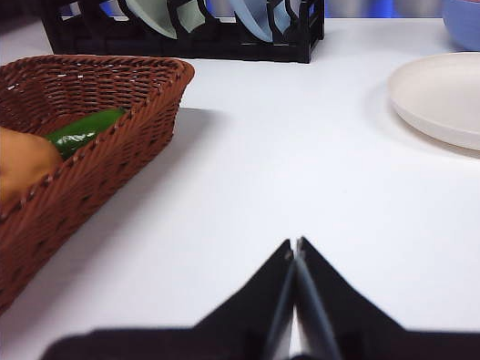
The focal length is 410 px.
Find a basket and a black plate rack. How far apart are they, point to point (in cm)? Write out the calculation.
Basket: pixel (45, 91), depth: about 42.2 cm
Black plate rack: pixel (91, 32), depth: about 63.0 cm
Offset across the image: about 14.1 cm
Depth offset = 63.0 - 42.2 = 20.8 cm
Straight-line distance = sqrt(offset across the image^2 + depth offset^2) = sqrt(14.1^2 + 20.8^2) = 25.1 cm
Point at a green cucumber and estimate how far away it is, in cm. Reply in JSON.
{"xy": [75, 135], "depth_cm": 32.7}
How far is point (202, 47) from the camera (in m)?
0.595
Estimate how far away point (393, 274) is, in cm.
25.0
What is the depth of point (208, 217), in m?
0.304
